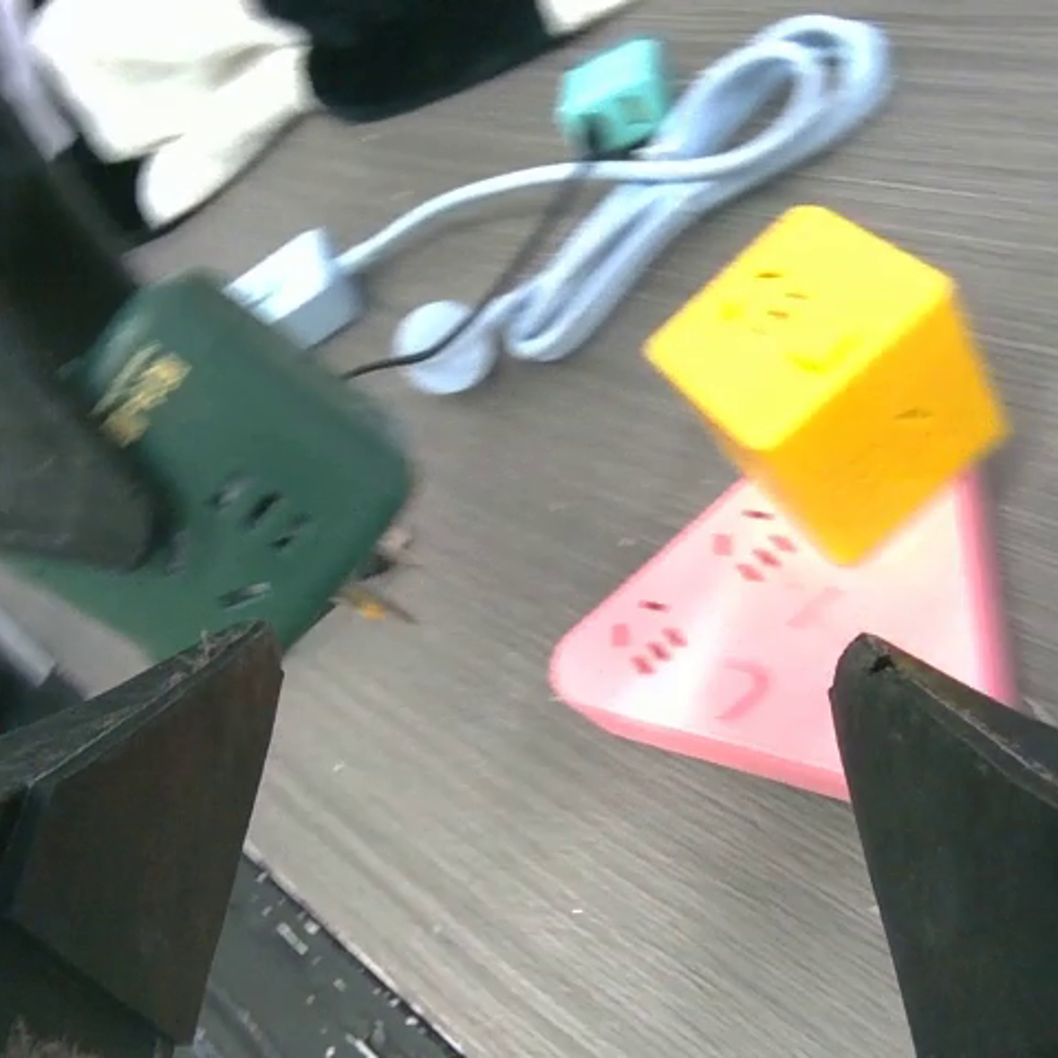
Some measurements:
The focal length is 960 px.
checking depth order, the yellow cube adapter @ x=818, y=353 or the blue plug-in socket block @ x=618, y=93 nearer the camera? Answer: yellow cube adapter
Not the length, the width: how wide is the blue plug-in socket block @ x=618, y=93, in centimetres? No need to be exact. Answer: 5
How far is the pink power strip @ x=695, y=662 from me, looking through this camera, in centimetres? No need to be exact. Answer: 27
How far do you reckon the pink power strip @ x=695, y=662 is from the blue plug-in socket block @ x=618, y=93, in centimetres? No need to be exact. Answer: 24
